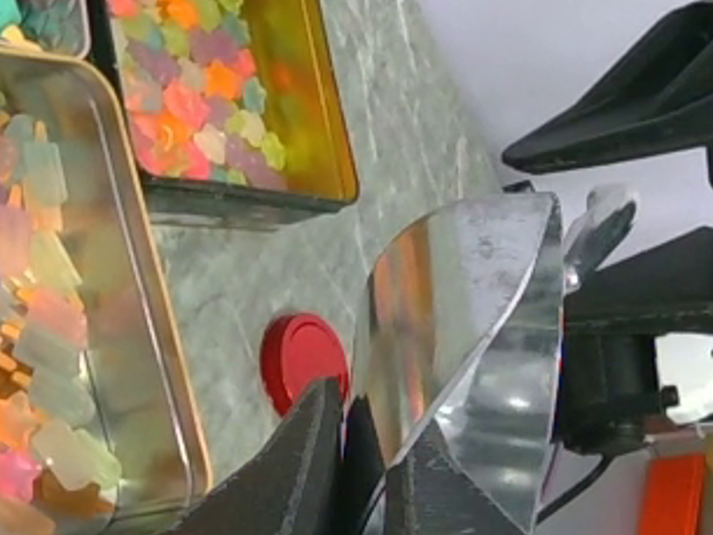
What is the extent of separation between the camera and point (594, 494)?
2.786 feet

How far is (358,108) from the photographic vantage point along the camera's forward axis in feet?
2.128

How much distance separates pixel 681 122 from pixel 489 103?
0.640 meters

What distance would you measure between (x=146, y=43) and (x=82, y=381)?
174 millimetres

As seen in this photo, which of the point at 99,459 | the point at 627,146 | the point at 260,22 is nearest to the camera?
the point at 627,146

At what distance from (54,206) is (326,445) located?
0.293m

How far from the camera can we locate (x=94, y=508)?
36.9 cm

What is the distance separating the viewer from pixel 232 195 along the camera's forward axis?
0.436 meters

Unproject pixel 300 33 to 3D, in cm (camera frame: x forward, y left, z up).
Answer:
(52.8, 3.1, 13.3)

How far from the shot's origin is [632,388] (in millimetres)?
609

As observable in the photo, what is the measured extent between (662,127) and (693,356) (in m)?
0.406

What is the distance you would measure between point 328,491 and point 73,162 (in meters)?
0.306

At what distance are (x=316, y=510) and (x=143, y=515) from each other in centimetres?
30.0

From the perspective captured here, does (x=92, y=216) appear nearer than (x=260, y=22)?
Yes

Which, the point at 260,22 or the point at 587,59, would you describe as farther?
the point at 587,59

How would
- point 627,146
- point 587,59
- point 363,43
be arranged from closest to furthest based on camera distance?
point 627,146, point 363,43, point 587,59

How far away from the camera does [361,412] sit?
0.420 feet

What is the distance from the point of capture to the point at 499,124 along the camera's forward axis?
0.868 m

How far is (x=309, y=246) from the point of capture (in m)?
0.556

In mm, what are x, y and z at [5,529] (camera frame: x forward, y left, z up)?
(330, 125, -94)

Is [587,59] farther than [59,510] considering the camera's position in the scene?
Yes

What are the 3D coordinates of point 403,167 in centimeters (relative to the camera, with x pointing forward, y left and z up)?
(68.3, -3.6, 7.4)

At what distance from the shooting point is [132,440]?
38.1 cm
